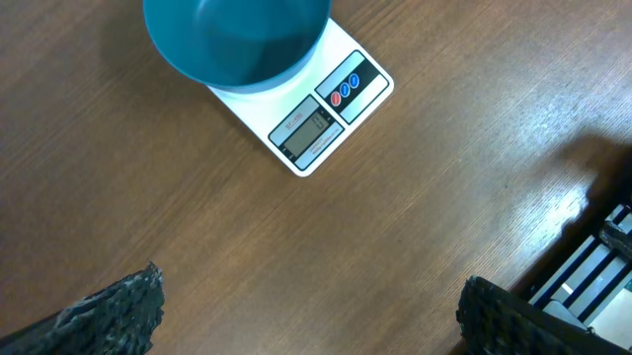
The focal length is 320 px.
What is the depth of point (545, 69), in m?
0.375
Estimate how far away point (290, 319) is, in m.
0.355
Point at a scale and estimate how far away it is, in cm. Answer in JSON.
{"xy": [303, 114], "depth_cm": 35.4}
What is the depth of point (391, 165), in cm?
36.8
